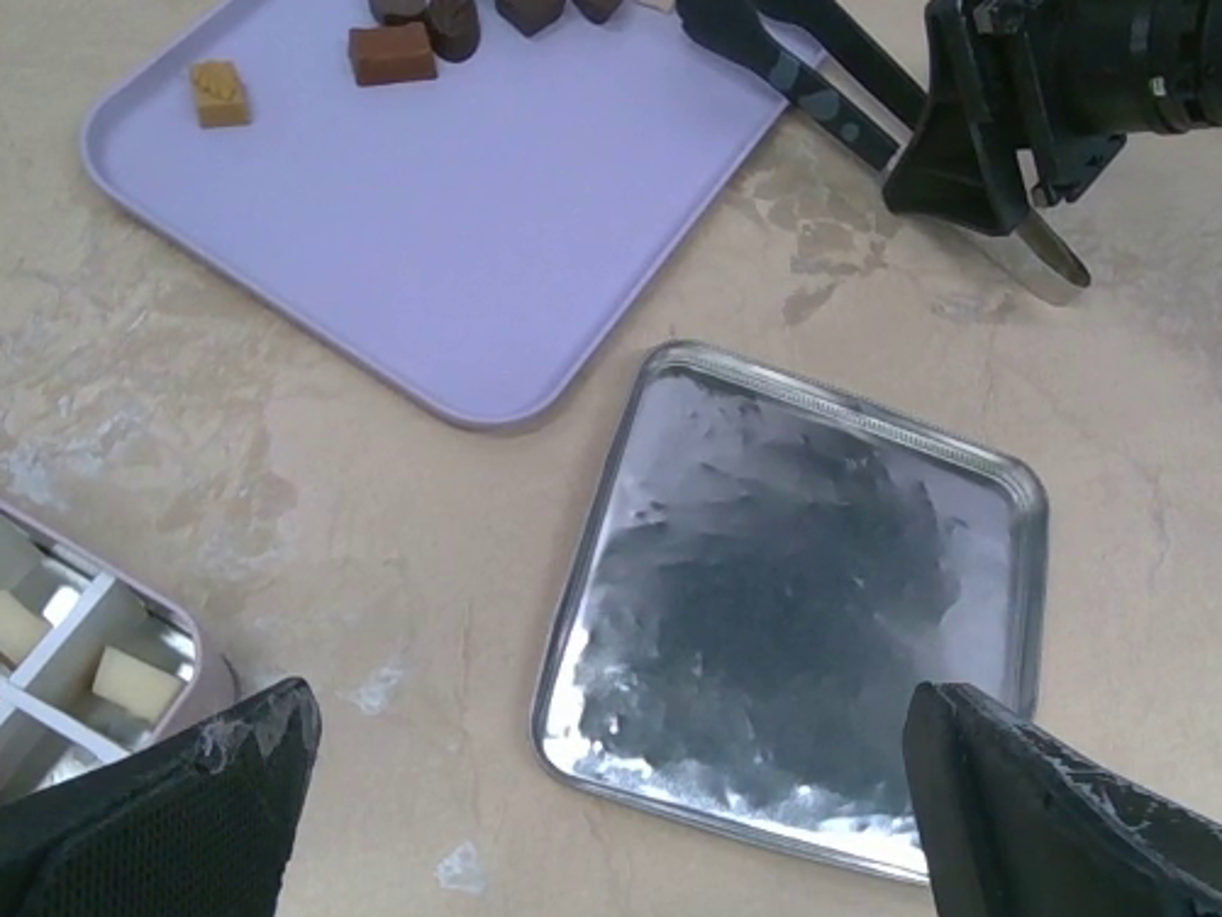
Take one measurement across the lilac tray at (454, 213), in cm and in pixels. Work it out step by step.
Actual span ≈ 22.0 cm
Edges: (229, 0), (648, 277)
Span in pixels = √((648 - 229)² + (277 - 0)²) = 502 px
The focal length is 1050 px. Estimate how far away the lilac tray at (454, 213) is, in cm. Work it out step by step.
Depth = focal length · actual span / span in pixels = 1050 · 22.0 / 502 = 46.0 cm
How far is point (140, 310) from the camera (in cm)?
40.2
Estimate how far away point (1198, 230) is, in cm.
54.7
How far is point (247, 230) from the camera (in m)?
0.421
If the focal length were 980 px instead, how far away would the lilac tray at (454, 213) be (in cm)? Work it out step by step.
Depth = focal length · actual span / span in pixels = 980 · 22.0 / 502 = 42.9 cm
